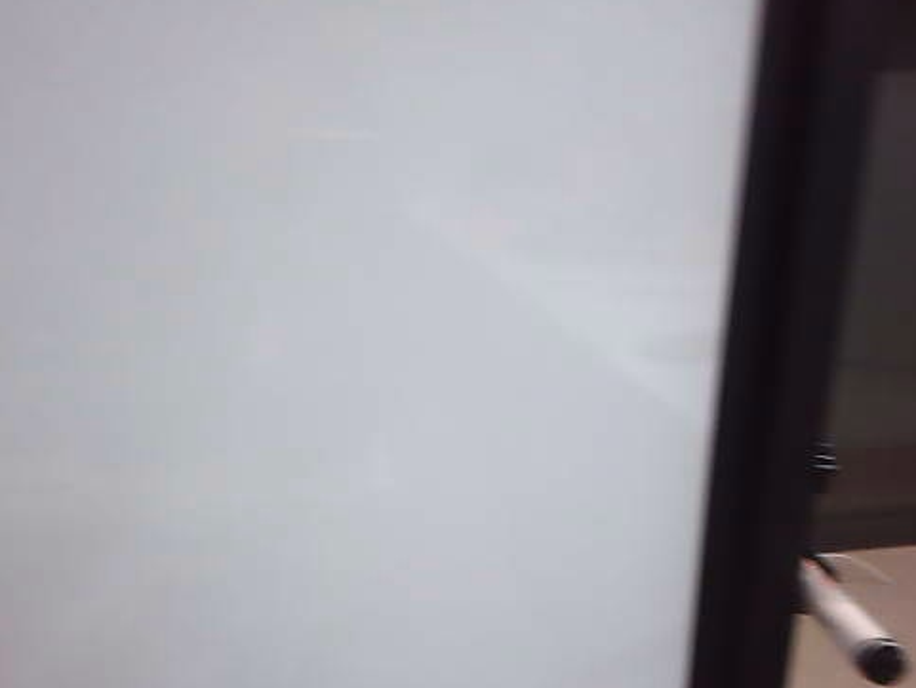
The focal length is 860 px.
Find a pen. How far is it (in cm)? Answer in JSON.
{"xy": [848, 626], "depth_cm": 31.9}
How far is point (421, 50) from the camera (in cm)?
28.3
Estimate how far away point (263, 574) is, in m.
0.331
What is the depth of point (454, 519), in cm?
33.2
